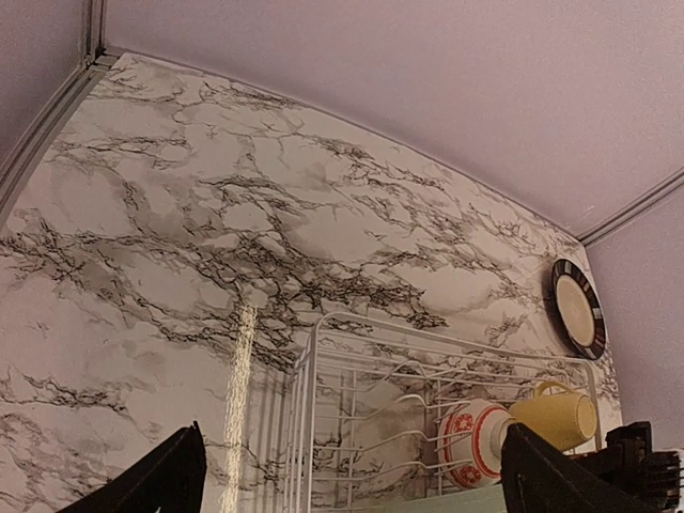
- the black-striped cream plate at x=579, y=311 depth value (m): 0.666
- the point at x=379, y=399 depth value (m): 0.374
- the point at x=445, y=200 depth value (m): 0.593
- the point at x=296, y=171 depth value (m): 0.464
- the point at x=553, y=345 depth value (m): 0.568
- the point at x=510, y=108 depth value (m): 0.548
